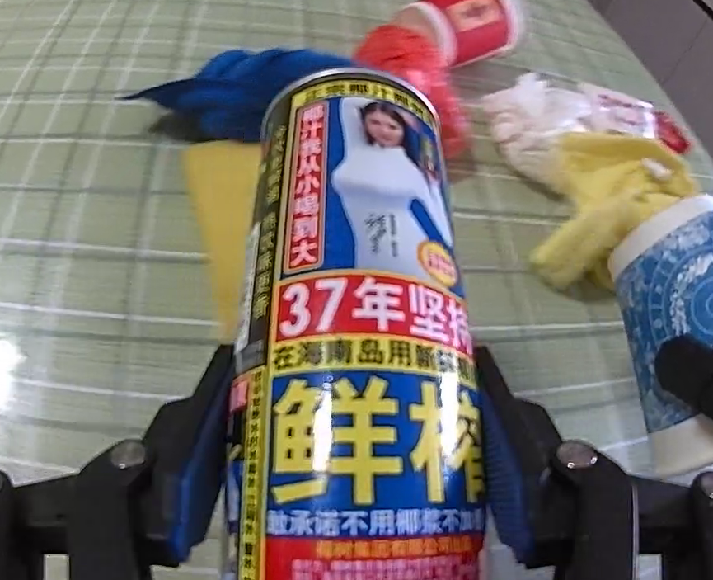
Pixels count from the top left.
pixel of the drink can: (x=355, y=327)
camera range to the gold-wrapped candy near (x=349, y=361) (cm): Not in this picture
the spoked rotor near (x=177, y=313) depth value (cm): Can't see any spoked rotor
